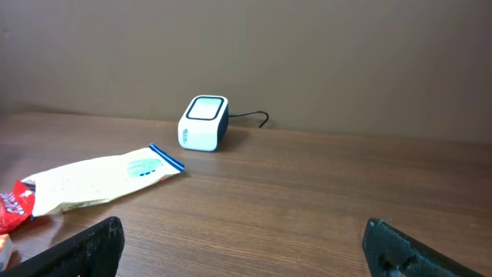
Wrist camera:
> The white pouch within 7.4 inches of the fingers' ends?
no
> From the wrist camera, does the red snack bag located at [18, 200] show up left or right of the gripper?
left
> Would the gripper still be short of the red snack bag after advancing 5.7 inches in the direction it points?
yes
